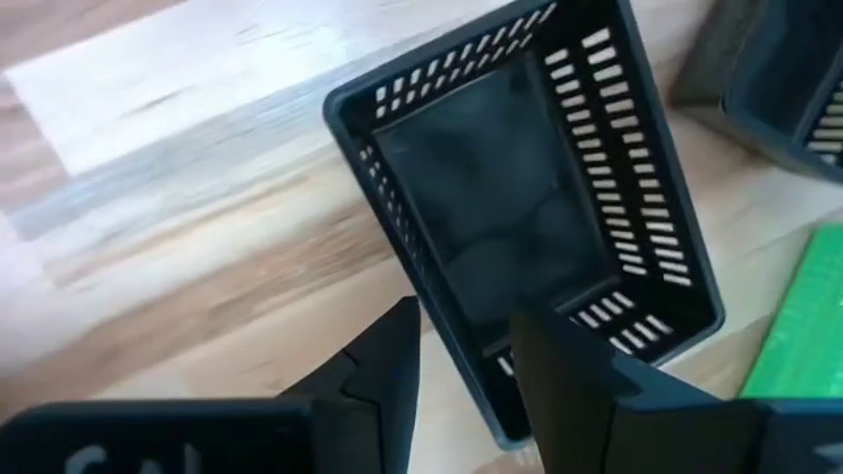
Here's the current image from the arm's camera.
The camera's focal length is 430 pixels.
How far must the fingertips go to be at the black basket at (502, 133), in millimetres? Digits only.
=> 119
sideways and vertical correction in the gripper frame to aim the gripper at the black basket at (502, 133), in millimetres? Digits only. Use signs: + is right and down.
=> (26, -34)
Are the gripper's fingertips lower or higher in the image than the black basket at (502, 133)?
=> lower
